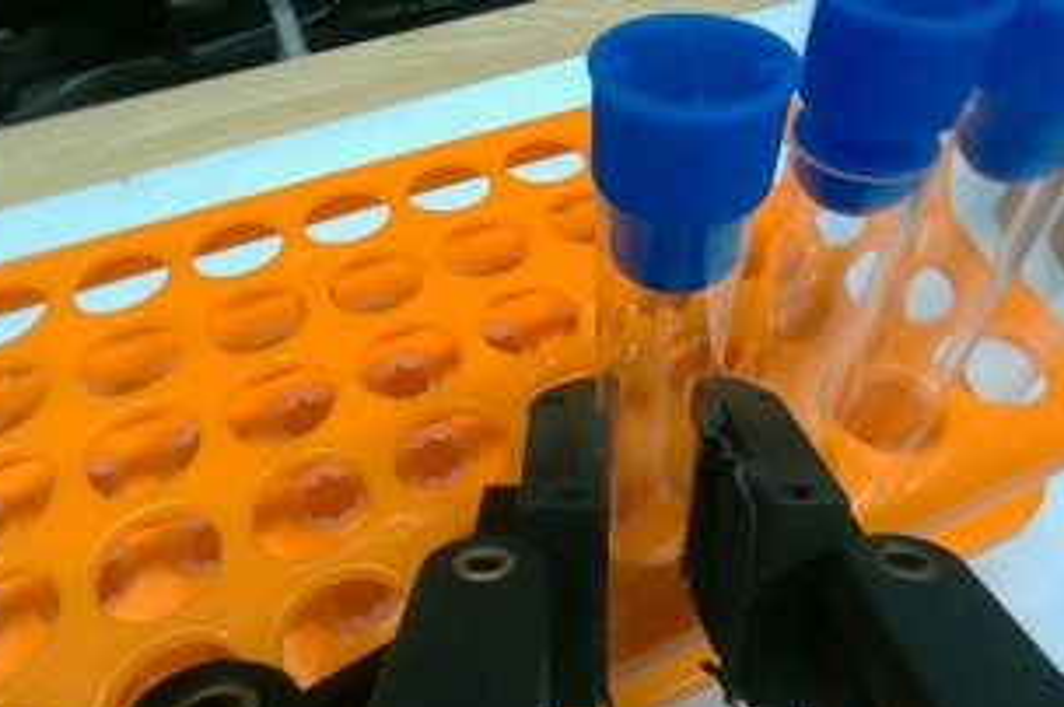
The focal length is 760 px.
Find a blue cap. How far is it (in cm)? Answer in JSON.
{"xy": [694, 75], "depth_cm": 5.6}
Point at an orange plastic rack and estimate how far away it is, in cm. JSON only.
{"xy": [176, 421], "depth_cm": 12.7}
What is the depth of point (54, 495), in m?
0.118
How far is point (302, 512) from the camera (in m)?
0.118
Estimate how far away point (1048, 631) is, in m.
0.150
